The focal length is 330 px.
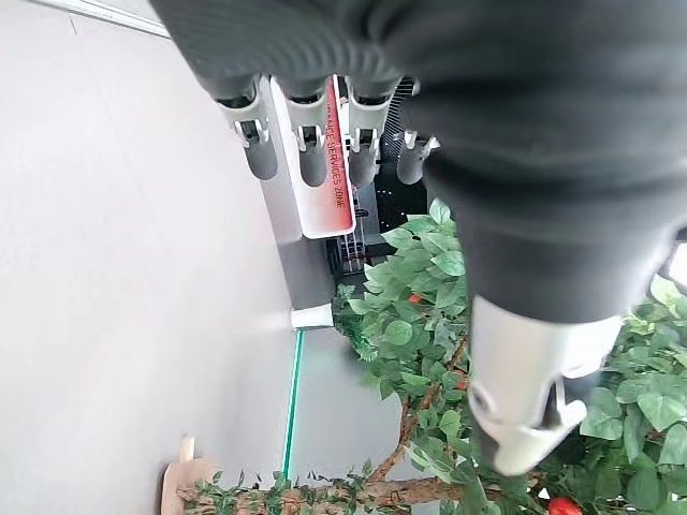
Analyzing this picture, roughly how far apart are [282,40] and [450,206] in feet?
0.17

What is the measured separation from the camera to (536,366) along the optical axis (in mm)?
78

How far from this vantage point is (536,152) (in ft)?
0.18

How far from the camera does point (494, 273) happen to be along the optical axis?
0.07m

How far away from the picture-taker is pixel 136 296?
761mm

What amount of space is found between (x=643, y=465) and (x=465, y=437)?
0.32 metres

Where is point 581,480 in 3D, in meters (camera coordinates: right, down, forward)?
(0.459, 0.405, 0.670)

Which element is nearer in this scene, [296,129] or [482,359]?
[482,359]

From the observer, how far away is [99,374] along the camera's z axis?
2.036 ft

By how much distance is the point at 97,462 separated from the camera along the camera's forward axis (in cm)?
58.2

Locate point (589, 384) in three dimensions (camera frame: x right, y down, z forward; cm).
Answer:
(5.5, 2.5, 7.8)

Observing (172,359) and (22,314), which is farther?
(172,359)

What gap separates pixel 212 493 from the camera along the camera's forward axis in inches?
28.39

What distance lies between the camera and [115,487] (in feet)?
2.00

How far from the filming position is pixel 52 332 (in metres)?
0.54

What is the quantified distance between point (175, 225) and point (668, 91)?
3.502 feet

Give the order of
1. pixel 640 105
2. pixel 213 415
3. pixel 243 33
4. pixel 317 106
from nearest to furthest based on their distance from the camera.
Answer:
pixel 640 105 → pixel 243 33 → pixel 317 106 → pixel 213 415

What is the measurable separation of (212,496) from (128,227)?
2.034 ft

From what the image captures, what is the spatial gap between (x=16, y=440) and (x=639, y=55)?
69.8 centimetres

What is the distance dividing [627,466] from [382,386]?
564 millimetres

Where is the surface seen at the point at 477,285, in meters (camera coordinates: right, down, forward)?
(0.029, 0.002, 0.079)

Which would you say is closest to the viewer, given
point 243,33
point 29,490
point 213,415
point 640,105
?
point 640,105

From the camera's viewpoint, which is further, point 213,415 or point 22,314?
point 213,415
